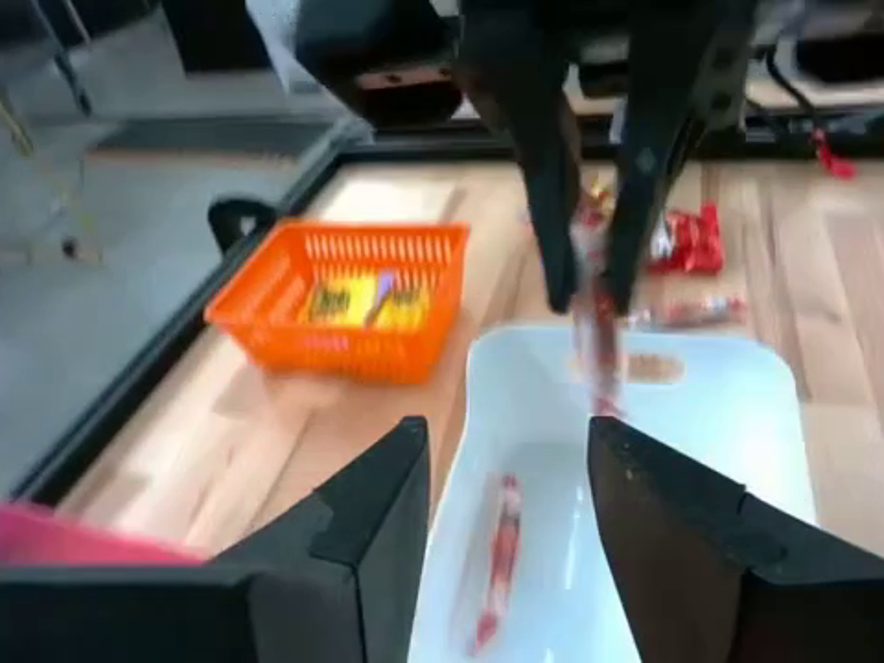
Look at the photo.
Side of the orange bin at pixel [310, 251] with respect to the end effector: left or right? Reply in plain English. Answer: To bring the tool in line with the orange bin at pixel [310, 251], nudge it left.
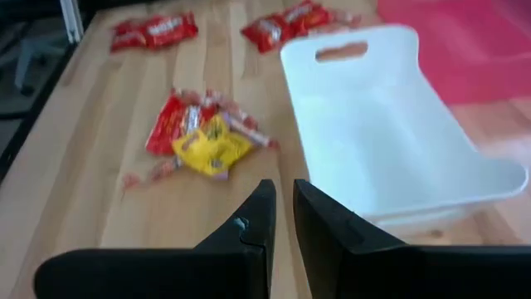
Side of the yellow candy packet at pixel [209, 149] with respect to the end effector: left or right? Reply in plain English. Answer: To bring the tool in line with the yellow candy packet at pixel [209, 149], nudge it left.
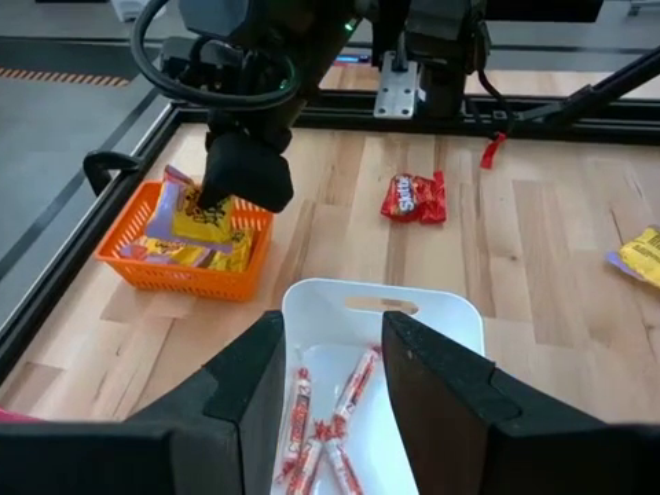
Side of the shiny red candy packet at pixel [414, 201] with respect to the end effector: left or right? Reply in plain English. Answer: To bring the tool in line with the shiny red candy packet at pixel [414, 201], nudge it right.
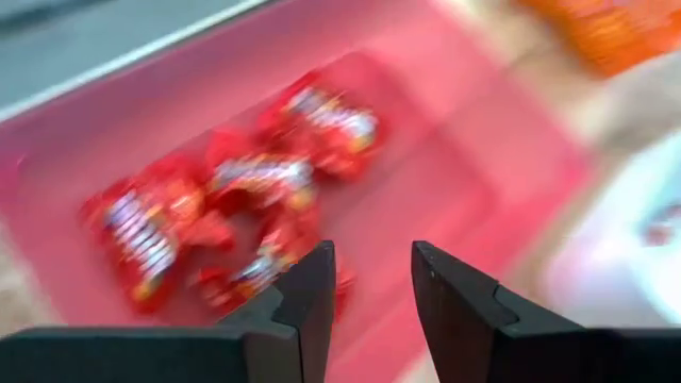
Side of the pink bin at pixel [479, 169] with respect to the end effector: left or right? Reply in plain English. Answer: To bring the tool in line with the pink bin at pixel [479, 169], nudge it right.
